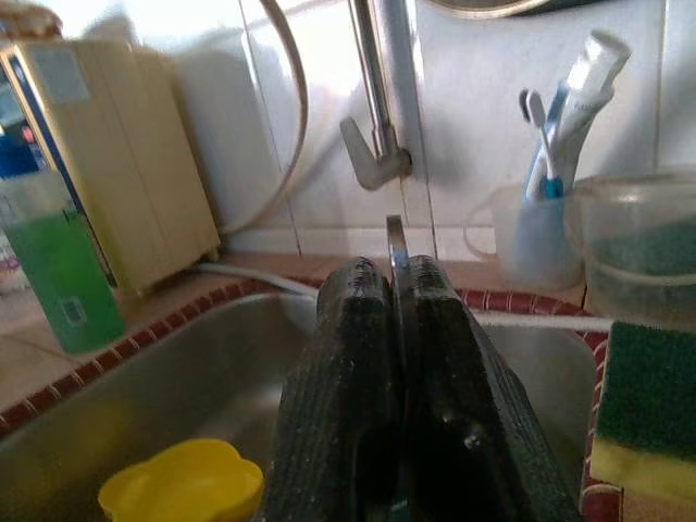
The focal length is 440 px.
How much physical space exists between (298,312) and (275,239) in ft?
0.467

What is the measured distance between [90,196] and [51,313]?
0.407 ft

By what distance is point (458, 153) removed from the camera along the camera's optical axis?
41.6cm

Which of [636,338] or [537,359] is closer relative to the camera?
[636,338]

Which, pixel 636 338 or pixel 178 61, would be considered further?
pixel 178 61

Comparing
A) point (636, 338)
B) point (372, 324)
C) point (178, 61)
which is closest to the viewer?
point (372, 324)

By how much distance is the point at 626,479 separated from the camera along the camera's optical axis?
0.189 metres

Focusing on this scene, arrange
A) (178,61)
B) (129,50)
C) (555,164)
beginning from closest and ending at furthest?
(555,164)
(129,50)
(178,61)

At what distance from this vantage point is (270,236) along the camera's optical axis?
1.924ft

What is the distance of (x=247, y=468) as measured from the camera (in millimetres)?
381

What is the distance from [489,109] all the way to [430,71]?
0.066 meters

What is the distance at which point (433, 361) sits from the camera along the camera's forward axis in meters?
0.062

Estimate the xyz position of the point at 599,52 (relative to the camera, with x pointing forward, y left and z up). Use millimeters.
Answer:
(264, -153, 123)

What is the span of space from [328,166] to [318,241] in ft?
0.321

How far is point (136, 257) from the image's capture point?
494 millimetres

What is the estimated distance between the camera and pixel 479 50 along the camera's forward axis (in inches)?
14.69

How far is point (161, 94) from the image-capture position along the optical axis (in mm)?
526

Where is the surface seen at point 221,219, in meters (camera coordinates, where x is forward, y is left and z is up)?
(0.622, 0.179, 0.052)

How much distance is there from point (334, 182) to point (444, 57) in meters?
0.178

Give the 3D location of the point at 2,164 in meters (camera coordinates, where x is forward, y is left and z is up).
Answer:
(0.382, 0.302, 0.080)

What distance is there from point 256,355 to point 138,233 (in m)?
0.193

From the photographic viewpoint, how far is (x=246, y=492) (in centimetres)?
36.0

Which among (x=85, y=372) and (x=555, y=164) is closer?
(x=555, y=164)
